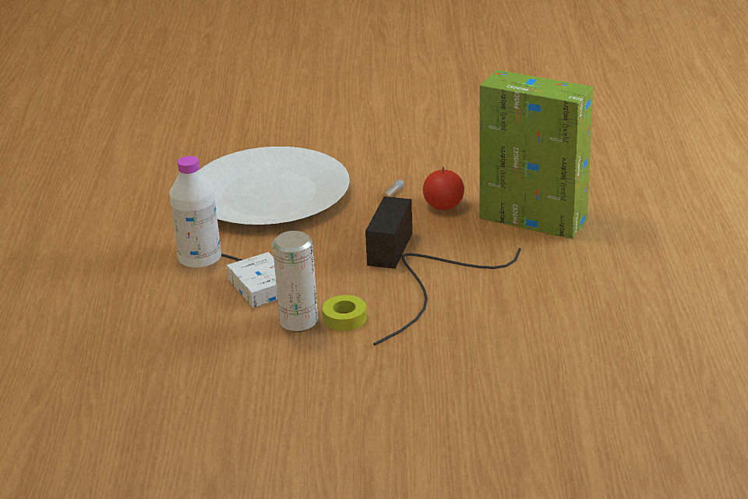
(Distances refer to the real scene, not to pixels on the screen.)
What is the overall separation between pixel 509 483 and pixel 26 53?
5.165 ft

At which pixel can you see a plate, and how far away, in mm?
[274, 184], 2257 mm

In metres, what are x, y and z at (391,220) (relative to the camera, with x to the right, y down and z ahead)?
(0.026, -0.043, 2.031)

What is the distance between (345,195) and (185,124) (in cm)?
40.1

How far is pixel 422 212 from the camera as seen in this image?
7.114 feet

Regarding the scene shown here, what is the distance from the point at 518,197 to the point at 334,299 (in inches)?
13.61

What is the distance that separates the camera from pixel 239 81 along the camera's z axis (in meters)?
2.616

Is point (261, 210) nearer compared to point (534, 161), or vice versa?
point (534, 161)

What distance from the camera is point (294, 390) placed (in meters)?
1.791

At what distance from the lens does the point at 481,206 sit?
2.132 meters

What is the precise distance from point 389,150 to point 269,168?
0.686ft

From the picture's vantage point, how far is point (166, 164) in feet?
7.673

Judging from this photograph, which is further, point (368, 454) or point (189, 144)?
point (189, 144)

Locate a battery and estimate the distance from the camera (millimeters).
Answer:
(393, 189), 2210 millimeters

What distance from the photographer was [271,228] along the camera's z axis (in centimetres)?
214.6

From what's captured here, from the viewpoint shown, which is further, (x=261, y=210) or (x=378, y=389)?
(x=261, y=210)

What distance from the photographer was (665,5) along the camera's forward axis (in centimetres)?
285.5

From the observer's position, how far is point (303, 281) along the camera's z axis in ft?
6.098

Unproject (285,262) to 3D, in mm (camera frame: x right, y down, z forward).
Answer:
(-117, 17, 1841)
